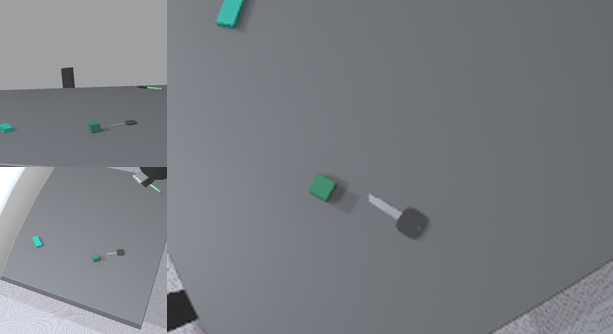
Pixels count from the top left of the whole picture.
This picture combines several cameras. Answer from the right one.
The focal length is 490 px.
> Check whether the distance from the camera to the block at <322, 187> exceeds 18 centimeters. Write 1 for yes and 0 for no.
1
> what is distance of pixel <467, 282> to the camera
approx. 40.9 centimeters
> How far away does the key at <403, 218> sit from the point where this was shot?
approx. 41.2 centimeters
